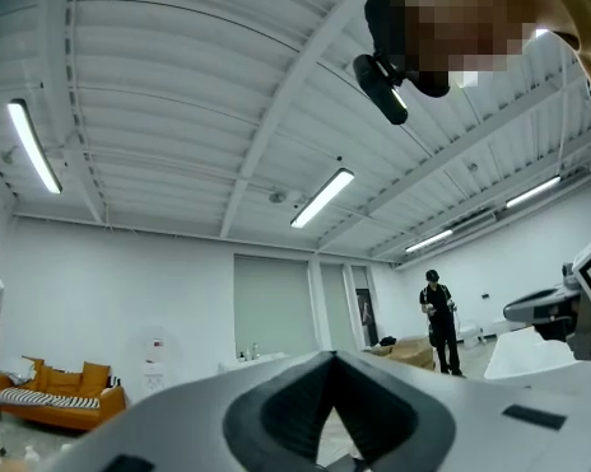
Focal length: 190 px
3D dist pixel 457,249 to pixel 177,150 ... 5.6 m
pixel 177,150 compared to pixel 474,173, nearer ... pixel 177,150
pixel 358,248 distance from lens ... 4.4 m
greater camera distance (pixel 327,176, pixel 350,286) ... pixel 350,286
closer one (pixel 457,249, pixel 405,169) ... pixel 405,169
spatial distance pixel 405,169 to pixel 358,248 ... 2.5 m
straight-line distance pixel 474,173 to pixel 350,286 ... 3.3 m
